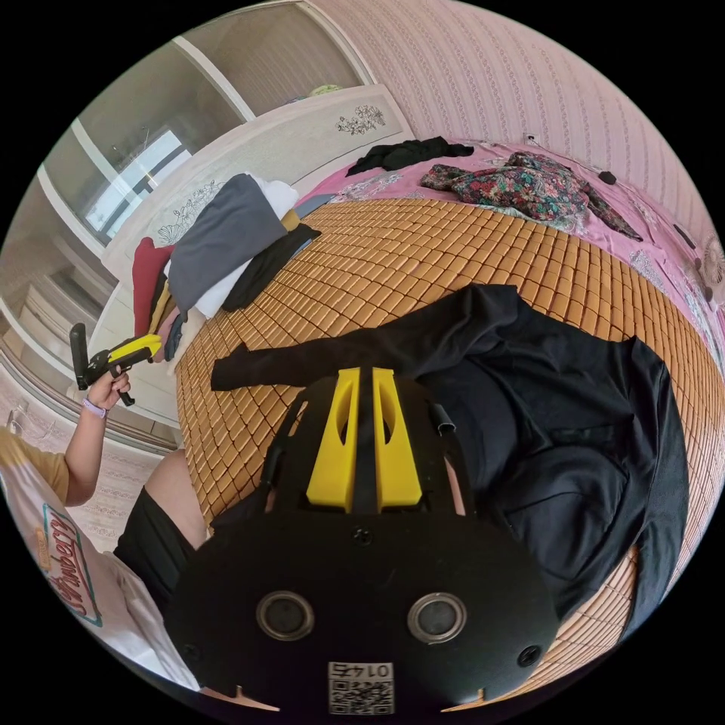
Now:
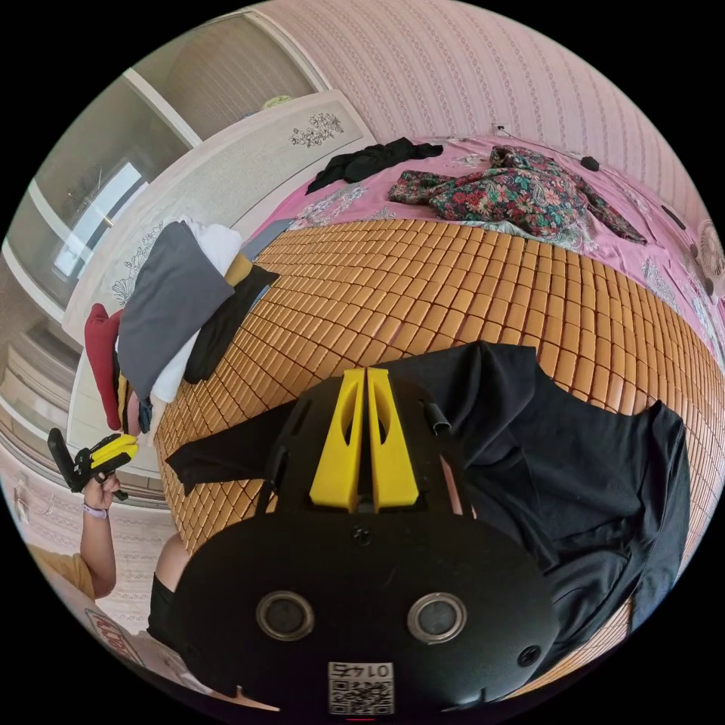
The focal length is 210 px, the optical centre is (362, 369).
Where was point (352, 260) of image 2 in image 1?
[385, 224]
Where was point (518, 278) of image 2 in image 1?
[513, 243]
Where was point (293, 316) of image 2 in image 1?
[332, 258]
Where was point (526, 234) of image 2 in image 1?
[527, 217]
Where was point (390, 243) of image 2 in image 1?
[417, 214]
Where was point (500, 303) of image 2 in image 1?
[496, 255]
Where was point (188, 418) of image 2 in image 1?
[219, 340]
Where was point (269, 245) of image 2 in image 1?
[311, 213]
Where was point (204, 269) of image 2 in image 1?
[265, 212]
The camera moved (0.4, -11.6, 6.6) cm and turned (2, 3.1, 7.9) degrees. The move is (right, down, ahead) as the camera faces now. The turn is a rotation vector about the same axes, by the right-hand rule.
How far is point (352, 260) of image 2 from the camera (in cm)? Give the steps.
Same point in image 1: (385, 224)
Lens distortion: too large to triangulate
Estimated depth ≈ 35.1 cm
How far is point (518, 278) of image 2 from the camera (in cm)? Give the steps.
Same point in image 1: (513, 243)
Lens distortion: too large to triangulate
Estimated depth ≈ 22.0 cm
